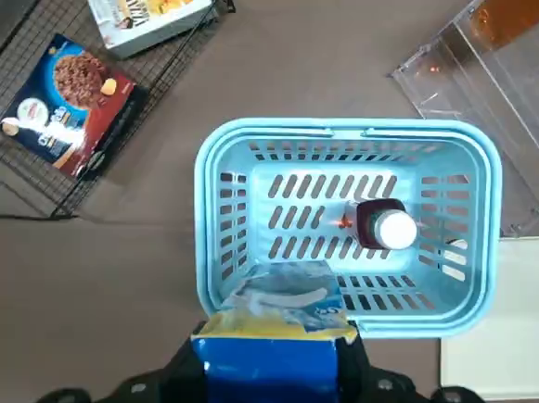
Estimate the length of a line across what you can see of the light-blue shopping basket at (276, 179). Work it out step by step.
True size: about 31.8 cm
Edge pixels: (196, 228), (498, 228)
Size in pixels = 498 - 196 = 302 px
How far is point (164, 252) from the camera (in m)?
0.559
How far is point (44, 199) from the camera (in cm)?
54.7
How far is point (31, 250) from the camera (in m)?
0.558
